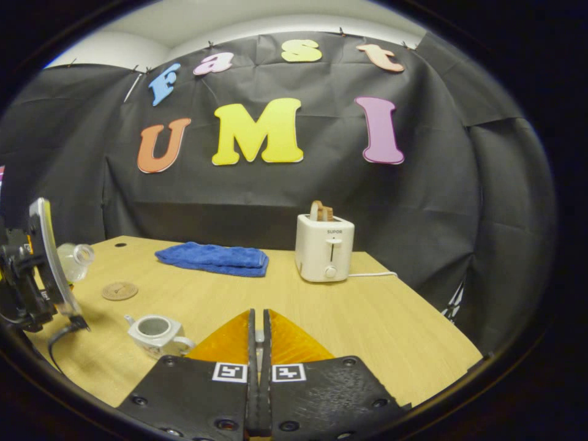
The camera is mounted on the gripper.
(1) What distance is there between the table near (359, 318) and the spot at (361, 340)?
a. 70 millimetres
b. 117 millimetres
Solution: a
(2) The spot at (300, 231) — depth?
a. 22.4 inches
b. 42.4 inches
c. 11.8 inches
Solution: a
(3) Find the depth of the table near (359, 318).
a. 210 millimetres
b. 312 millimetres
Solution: b
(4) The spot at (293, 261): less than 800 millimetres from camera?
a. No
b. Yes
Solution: b
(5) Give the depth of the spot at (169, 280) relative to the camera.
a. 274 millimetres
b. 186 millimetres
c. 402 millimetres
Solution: c
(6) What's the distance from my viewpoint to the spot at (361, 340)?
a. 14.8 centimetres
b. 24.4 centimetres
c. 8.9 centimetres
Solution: b
